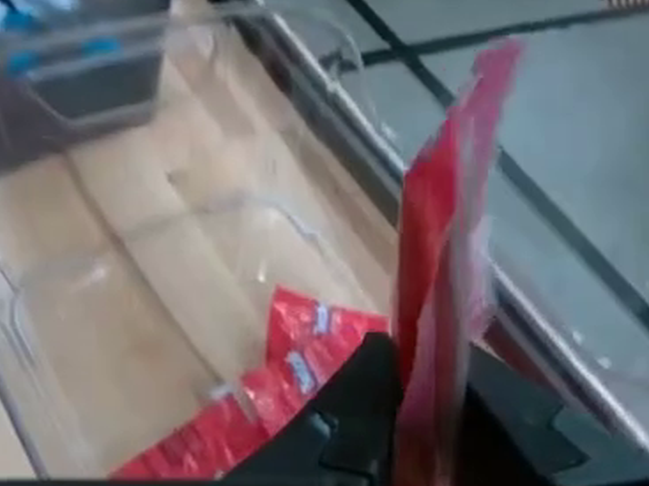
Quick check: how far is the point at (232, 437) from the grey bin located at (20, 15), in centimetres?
It comes to 27.5 centimetres.
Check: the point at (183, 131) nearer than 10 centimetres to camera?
Nope
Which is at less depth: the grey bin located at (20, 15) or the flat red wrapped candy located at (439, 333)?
The nearer one is the flat red wrapped candy.
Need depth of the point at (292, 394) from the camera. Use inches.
The camera is 9.3 inches from the point at (292, 394).
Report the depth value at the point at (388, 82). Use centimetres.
181.5 centimetres or so.
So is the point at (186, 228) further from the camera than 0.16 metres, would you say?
Yep
